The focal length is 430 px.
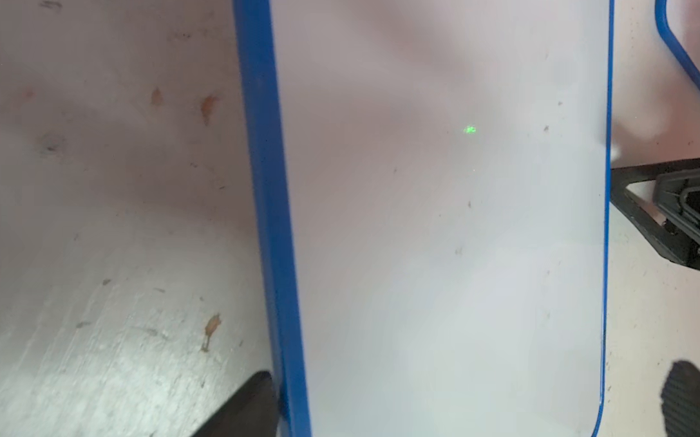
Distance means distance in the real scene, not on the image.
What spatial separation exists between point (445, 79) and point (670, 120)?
20.9 centimetres

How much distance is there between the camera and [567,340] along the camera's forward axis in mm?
246

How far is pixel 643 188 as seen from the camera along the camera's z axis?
233 mm

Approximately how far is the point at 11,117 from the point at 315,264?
0.09 m

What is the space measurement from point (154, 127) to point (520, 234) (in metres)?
0.16

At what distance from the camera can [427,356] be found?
7.69 inches

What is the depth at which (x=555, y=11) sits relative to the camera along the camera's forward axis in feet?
0.61

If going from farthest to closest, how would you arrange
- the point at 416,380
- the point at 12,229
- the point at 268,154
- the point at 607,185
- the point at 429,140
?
1. the point at 607,185
2. the point at 416,380
3. the point at 429,140
4. the point at 268,154
5. the point at 12,229

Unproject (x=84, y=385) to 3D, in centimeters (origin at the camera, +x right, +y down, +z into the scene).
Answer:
(-6.6, 3.9, 14.1)

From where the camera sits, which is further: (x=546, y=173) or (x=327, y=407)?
(x=546, y=173)

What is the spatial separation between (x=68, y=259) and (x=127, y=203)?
0.02m

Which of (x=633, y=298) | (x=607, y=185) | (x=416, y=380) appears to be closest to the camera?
(x=416, y=380)

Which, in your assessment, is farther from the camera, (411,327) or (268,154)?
(411,327)

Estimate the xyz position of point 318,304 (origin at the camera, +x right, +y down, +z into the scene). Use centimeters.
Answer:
(-0.9, 2.8, 16.6)

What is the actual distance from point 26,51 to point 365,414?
15.2cm

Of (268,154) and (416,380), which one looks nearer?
(268,154)

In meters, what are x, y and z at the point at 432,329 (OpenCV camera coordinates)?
(0.037, 0.045, 0.193)

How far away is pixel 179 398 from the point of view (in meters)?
0.15

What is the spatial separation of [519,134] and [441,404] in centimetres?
12.2

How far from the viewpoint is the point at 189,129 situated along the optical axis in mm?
135

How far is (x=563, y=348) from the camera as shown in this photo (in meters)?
0.24

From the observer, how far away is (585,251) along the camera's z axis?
0.24m

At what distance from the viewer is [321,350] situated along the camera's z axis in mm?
171
